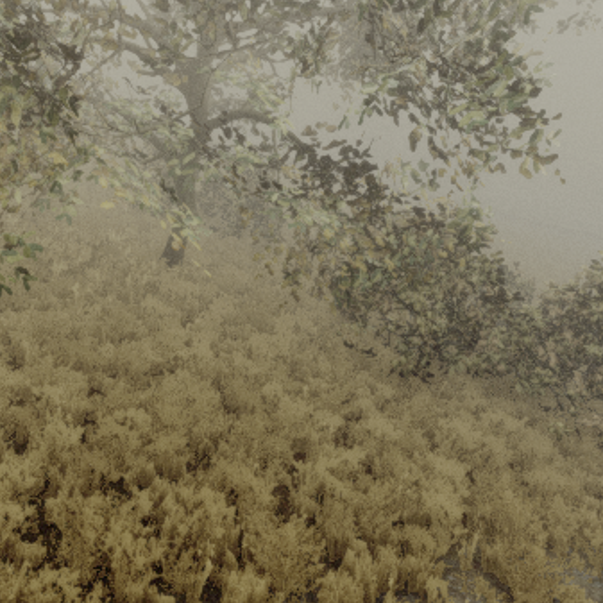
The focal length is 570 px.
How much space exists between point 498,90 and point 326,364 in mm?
6494

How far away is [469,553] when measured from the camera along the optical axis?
25.0 feet

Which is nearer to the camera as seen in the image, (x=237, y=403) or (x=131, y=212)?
(x=237, y=403)

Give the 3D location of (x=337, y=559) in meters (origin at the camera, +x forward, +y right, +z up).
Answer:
(7.22, 0.37, -2.87)

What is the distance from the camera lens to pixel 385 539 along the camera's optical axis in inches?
297

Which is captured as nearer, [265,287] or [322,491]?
[322,491]

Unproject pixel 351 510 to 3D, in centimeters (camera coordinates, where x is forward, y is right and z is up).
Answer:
(771, 58, -251)

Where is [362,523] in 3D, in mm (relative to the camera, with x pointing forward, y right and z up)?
(7504, 692, -2583)

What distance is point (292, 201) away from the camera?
32.0 ft

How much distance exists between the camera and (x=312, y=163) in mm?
10195

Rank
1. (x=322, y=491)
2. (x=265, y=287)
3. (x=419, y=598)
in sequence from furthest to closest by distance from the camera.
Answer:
1. (x=265, y=287)
2. (x=322, y=491)
3. (x=419, y=598)

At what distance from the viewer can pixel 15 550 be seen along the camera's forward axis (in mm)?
5747

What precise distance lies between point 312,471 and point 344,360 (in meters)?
3.43

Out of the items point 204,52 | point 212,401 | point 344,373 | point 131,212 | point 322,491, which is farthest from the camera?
point 131,212

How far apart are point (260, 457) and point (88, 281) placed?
517 cm

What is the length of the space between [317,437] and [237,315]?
405cm

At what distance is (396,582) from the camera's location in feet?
22.2

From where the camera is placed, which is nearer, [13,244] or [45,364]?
[13,244]

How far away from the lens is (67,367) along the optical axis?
27.0 ft

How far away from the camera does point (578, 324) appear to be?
39.4ft

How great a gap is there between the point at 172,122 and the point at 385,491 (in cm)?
696

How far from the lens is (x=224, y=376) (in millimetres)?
9908

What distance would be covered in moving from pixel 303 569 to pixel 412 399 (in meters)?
4.79
